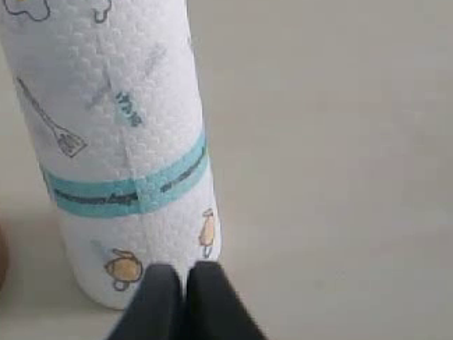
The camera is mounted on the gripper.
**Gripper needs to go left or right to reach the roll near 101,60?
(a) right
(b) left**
b

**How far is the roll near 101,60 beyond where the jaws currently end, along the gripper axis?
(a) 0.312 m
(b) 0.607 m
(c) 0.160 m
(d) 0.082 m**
c

